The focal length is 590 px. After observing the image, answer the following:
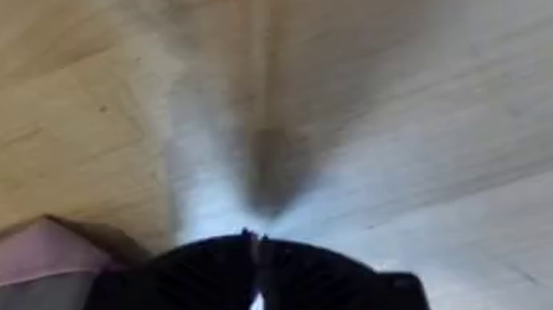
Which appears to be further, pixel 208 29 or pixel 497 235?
pixel 497 235

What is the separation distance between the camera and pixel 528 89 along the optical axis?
7.04 inches

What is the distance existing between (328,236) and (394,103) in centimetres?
5.7

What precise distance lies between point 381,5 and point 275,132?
51 mm

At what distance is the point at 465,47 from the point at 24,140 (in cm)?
14.4

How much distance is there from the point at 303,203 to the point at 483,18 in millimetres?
82

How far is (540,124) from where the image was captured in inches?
7.28

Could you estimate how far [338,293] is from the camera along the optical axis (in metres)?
0.142

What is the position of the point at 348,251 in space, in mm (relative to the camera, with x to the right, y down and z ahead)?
(26, 36, 217)

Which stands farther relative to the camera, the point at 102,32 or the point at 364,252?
the point at 364,252

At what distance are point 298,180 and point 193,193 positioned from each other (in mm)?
37

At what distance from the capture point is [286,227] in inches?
8.35

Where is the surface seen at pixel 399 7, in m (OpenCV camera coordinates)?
(0.034, -0.041, 0.167)

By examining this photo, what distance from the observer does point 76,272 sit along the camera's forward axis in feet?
0.695

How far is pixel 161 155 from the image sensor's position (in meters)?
0.198

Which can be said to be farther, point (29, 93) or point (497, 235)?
point (497, 235)

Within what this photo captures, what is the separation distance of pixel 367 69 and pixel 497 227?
0.077 metres

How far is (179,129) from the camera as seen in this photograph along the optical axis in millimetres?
192

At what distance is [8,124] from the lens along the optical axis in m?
0.194

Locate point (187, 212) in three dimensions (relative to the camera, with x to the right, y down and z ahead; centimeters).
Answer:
(-3.2, 2.1, 21.1)

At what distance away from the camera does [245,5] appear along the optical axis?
169 mm
